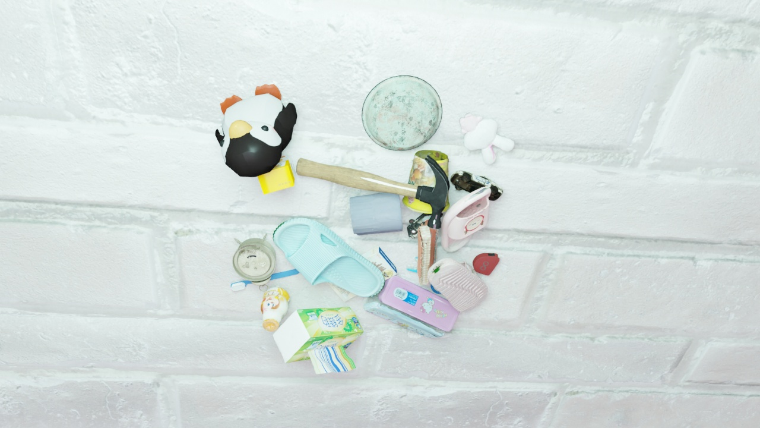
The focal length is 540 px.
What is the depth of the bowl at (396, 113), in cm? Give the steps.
Edge pixels: (361, 113), (442, 113)
Actual size ≈ 15.5 cm
Apparent size = 442 - 361 = 81 px
Distance from the camera = focal length · actual size / apparent size = 540 · 15.5 / 81 = 103.3 cm
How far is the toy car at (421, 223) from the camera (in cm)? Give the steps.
Edge pixels: (407, 231), (433, 218)
Actual size ≈ 6.4 cm
Apparent size = √((433 - 407)² + (231 - 218)²) = 29 px
Distance from the camera = focal length · actual size / apparent size = 540 · 6.4 / 29 = 119.2 cm
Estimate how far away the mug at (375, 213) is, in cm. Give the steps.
Edge pixels: (349, 213), (401, 213)
Actual size ≈ 11.0 cm
Apparent size = 401 - 349 = 52 px
Distance from the camera = focal length · actual size / apparent size = 540 · 11.0 / 52 = 114.2 cm
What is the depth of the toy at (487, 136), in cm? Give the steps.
Edge pixels: (459, 119), (495, 159)
Actual size ≈ 10.7 cm
Apparent size = √((495 - 459)² + (159 - 119)²) = 54 px
Distance from the camera = focal length · actual size / apparent size = 540 · 10.7 / 54 = 107.0 cm
